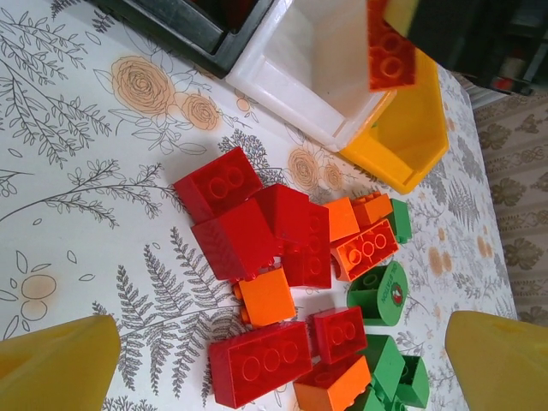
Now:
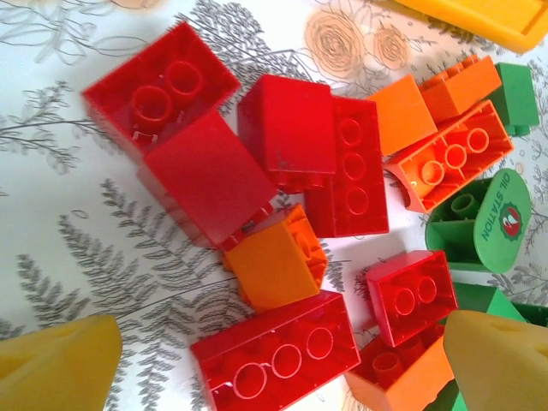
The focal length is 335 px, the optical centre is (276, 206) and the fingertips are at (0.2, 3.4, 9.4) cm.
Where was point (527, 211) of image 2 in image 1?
[406, 291]
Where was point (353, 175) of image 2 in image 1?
[313, 250]
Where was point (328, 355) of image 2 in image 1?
[294, 361]
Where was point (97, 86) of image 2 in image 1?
[196, 174]
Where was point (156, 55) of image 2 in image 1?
[223, 162]
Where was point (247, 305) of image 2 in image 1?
[242, 325]
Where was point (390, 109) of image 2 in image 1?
[335, 214]
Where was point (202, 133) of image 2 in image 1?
[247, 209]
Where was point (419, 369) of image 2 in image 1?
[344, 380]
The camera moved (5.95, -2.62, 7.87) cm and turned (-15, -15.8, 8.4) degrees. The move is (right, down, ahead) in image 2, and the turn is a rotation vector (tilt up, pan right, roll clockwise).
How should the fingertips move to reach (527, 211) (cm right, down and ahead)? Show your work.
Match in image 1: (406, 291)
Lens distortion: small
Without the rotation = (406, 291) rotated by (15, 15.8, -8.4) degrees = (530, 178)
Shift in y = 178 − 211 = -33 px
Pixels from centre = 178 − 206 = -28 px
Depth = (focal length × move down − pixels from centre × move ahead) / shift = (335 × (-2.62) − (-28) × 7.87) / (-33) = (-877.7 − (-220.36)) / (-33) = -657.34 / (-33) = 19.9 cm
Right of the camera ≈ 15.1 cm
Down from the camera ≈ 0.3 cm
From the fingertips = (right, down, depth) − fingertips = (15.1, 0.3, 19.9) − (0.2, 3.4, 9.4) = (14.9, -3.1, 10.5) cm
If I closed now, would that point be between the fingertips? no
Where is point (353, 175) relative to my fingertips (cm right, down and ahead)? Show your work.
Match in image 1: (313, 250)
Lens distortion: small
Without the rotation = (313, 250) rotated by (15, 15.8, -8.4) degrees = (412, 148)
Shift in x = 412 − 353 = 59 px
Pixels from centre = 412 − 276 = 136 px
Depth = (focal length × move right − pixels from centre × move ahead) / shift = (335 × 5.95 − 136 × 7.87) / 59 = (1993.25 − 1070.32) / 59 = 922.93 / 59 = 15.6 cm
Right of the camera = (x − centre x) × depth / focal length = (353 − 276) × 15.6 / 335 = 3.6 cm
Down from the camera = (y − centre y) × depth / focal length = (175 − 206) × 15.6 / 335 = -1.4 cm
From the fingertips = (right, down, depth) − fingertips = (3.6, -1.4, 15.6) − (0.2, 3.4, 9.4) = (3.4, -4.8, 6.2) cm
If I closed now, would that point be between the fingertips? no
